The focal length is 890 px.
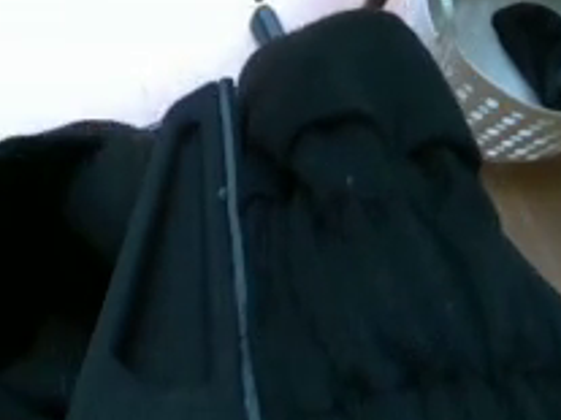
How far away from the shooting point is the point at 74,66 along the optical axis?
130.3 cm

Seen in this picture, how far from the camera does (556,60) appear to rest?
4.478ft

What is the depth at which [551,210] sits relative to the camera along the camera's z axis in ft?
4.564

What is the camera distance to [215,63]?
1.343 m
